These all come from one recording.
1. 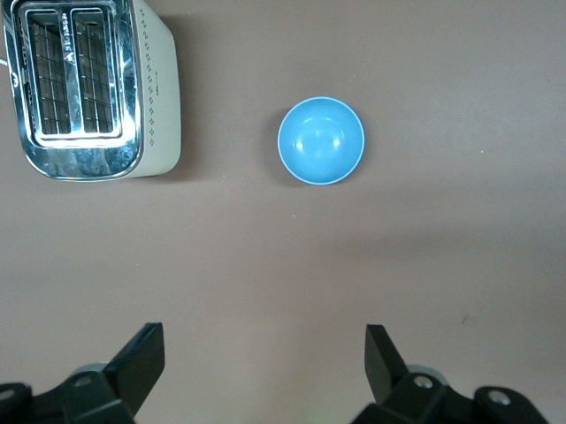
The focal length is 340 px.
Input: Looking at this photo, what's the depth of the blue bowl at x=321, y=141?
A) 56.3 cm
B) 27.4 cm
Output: A
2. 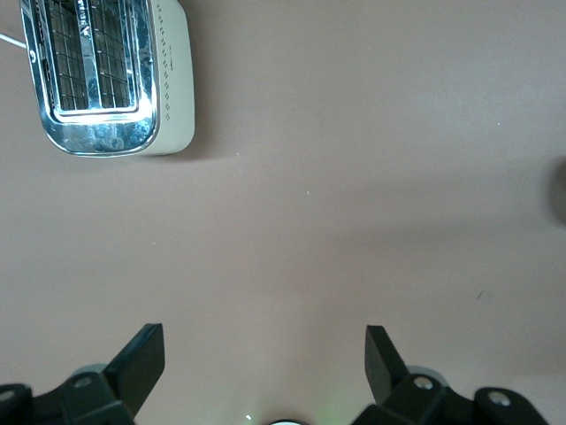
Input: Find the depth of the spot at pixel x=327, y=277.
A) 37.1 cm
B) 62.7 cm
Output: B
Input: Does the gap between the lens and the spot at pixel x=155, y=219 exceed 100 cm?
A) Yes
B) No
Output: B
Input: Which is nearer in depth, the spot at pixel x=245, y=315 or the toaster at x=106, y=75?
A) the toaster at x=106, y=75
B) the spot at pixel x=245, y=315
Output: A
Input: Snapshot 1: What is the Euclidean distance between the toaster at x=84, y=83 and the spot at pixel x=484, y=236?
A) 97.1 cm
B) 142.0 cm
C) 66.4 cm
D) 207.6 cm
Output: C
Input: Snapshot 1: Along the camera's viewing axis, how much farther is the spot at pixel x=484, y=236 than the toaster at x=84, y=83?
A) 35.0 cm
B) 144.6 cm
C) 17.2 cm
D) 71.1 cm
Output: C
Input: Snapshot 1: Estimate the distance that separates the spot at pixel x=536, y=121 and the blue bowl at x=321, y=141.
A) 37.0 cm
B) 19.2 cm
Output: A
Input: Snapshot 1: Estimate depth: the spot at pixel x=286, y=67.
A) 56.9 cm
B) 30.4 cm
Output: A
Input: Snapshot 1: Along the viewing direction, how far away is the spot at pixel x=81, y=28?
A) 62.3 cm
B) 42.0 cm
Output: B
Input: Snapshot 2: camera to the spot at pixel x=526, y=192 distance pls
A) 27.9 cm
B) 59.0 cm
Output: B
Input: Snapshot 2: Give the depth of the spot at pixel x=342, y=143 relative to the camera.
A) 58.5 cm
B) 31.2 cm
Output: A
